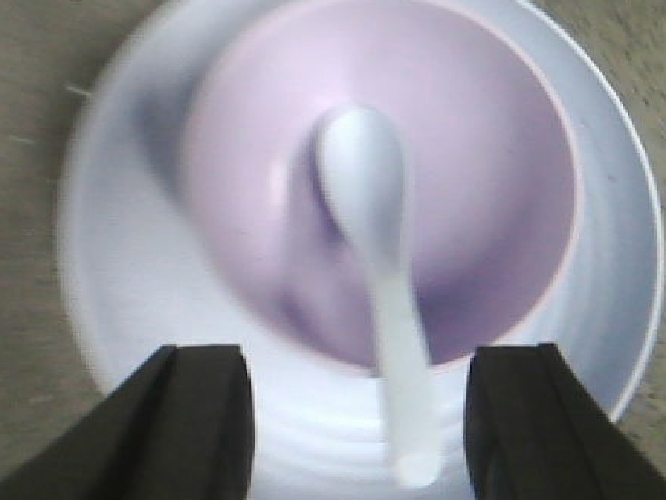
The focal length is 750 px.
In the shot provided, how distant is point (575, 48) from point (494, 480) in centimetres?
24.0

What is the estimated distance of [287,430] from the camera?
29.1 centimetres

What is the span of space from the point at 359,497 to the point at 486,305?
0.279 feet

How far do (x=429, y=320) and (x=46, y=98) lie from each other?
0.180 m

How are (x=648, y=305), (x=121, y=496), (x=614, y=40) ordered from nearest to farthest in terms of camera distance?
(x=121, y=496) < (x=648, y=305) < (x=614, y=40)

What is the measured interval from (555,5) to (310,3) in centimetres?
12.8

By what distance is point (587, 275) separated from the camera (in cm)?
29.7

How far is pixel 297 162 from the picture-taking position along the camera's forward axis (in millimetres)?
301

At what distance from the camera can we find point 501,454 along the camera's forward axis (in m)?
0.090

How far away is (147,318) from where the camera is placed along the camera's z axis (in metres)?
0.287

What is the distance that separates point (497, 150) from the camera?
0.284 metres

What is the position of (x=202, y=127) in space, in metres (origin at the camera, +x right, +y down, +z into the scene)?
(-0.044, -0.041, 0.256)

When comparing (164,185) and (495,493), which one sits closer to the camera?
(495,493)

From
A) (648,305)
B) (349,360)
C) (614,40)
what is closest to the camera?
(349,360)

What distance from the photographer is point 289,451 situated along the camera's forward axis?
28.8cm

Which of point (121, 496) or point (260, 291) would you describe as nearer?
point (121, 496)

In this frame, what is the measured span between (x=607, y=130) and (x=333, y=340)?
0.449ft

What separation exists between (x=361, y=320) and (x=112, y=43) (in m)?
0.156

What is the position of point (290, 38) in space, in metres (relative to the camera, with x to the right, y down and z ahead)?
(-0.015, -0.077, 0.274)

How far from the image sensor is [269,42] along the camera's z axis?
269mm

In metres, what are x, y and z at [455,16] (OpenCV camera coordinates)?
(0.044, -0.083, 0.264)

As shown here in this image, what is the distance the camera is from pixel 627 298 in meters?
0.286

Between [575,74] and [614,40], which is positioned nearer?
[575,74]
